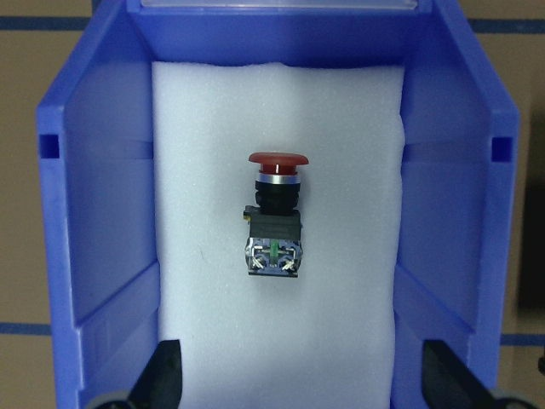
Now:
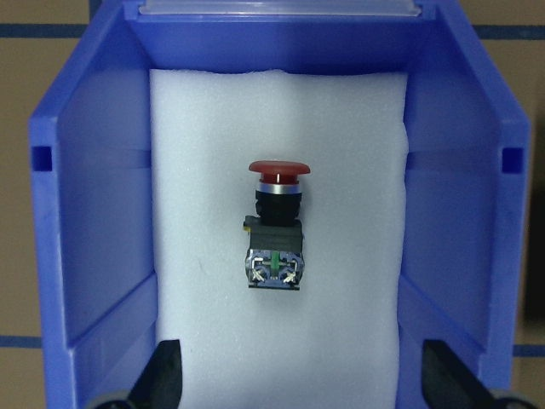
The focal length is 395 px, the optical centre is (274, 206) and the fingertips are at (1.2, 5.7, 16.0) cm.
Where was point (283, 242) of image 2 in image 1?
[282, 230]
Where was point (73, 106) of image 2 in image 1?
[78, 96]
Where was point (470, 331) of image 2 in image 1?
[461, 313]
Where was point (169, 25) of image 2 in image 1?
[171, 18]
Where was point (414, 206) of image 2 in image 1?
[410, 197]
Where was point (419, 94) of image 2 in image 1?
[415, 87]
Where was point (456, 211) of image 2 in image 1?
[448, 200]
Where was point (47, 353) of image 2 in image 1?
[56, 332]
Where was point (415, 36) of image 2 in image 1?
[412, 29]
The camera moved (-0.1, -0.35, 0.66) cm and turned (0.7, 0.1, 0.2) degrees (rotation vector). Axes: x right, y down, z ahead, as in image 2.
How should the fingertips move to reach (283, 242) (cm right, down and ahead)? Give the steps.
Same point in image 1: (282, 230)
Lens distortion: small
Without the rotation = (282, 230) rotated by (-0.7, -0.1, -0.2) degrees = (281, 235)
Parallax in y = 235 - 242 = -7 px, too small to triangulate
Depth by eye ≈ 24.1 cm
Right of the camera = (x - centre x) · depth / focal length = (283 - 274) · 24.1 / 395 = 0.5 cm
Down from the camera = (y - centre y) · depth / focal length = (242 - 206) · 24.1 / 395 = 2.2 cm
From the fingertips = (right, down, depth) - fingertips = (0.5, 2.2, 24.1) - (1.2, 5.7, 16.0) = (-0.7, -3.5, 8.1) cm
Between the fingers? no
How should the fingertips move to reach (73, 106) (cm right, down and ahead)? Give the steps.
Same point in image 1: (78, 96)
Lens distortion: small
Without the rotation = (78, 96) rotated by (-0.7, -0.1, -0.2) degrees = (77, 102)
Parallax in x = 77 - 73 = 4 px, too small to triangulate
Depth by eye ≈ 17.3 cm
Right of the camera = (x - centre x) · depth / focal length = (73 - 274) · 17.3 / 395 = -8.8 cm
Down from the camera = (y - centre y) · depth / focal length = (106 - 206) · 17.3 / 395 = -4.4 cm
From the fingertips = (right, down, depth) - fingertips = (-8.8, -4.4, 17.3) - (1.2, 5.7, 16.0) = (-10.0, -10.1, 1.3) cm
Between the fingers? no
